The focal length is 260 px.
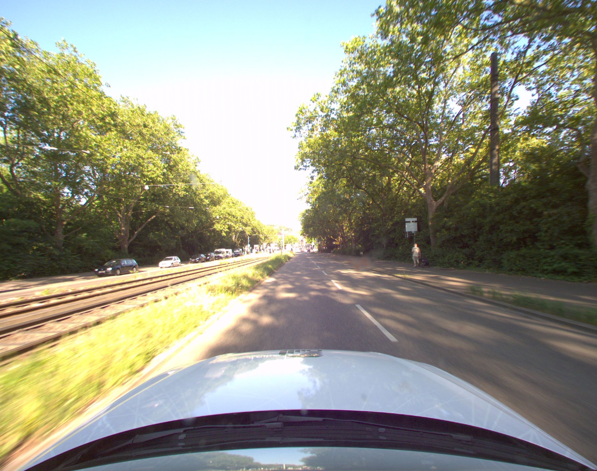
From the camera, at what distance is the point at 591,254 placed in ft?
28.4

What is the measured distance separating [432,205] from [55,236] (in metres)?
34.4

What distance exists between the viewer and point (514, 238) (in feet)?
37.6

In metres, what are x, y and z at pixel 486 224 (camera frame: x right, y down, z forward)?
(9.72, -0.52, 13.74)

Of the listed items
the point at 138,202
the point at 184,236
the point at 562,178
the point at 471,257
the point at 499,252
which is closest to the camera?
the point at 562,178

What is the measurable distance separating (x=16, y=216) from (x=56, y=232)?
469 cm

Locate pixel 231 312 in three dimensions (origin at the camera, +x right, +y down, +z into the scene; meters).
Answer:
(-1.64, 1.89, 6.38)

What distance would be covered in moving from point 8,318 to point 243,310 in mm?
5749

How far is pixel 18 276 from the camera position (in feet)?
65.2

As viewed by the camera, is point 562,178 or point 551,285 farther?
point 562,178

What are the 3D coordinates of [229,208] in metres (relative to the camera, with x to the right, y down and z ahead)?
(-14.61, -5.45, 56.12)

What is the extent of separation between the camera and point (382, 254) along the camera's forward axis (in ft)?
98.2

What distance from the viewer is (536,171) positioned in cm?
1145

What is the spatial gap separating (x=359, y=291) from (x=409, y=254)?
1605 cm

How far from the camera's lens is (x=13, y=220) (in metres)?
19.0

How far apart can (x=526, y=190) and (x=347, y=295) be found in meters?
10.3

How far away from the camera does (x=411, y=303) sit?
7115mm

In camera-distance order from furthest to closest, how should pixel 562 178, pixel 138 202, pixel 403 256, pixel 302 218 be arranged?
pixel 302 218
pixel 138 202
pixel 403 256
pixel 562 178

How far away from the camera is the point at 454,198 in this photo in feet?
64.1

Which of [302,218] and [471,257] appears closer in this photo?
[471,257]

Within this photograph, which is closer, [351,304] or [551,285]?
[351,304]

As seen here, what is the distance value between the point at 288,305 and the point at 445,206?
17.7m

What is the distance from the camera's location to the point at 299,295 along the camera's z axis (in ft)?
28.3
